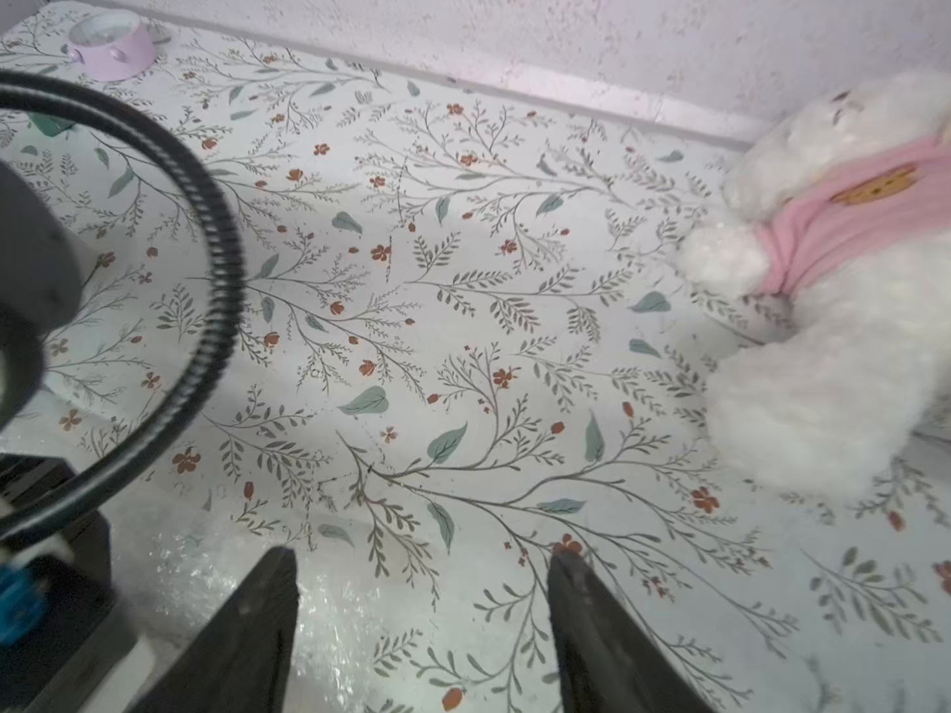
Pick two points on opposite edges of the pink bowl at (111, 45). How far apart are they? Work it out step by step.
Actual size ≈ 8.6 cm
Edges: (76, 62), (148, 31)
Apparent size = sqrt((148 - 76)^2 + (62 - 31)^2) = 78 px
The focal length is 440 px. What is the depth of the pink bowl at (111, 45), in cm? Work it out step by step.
Depth = focal length * actual size / apparent size = 440 * 8.6 / 78 = 48.5 cm
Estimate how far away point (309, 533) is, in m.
0.262
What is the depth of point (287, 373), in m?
0.314
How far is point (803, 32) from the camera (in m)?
0.382
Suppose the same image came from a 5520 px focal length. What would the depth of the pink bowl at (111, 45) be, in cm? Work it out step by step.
Depth = focal length * actual size / apparent size = 5520 * 8.6 / 78 = 608.6 cm
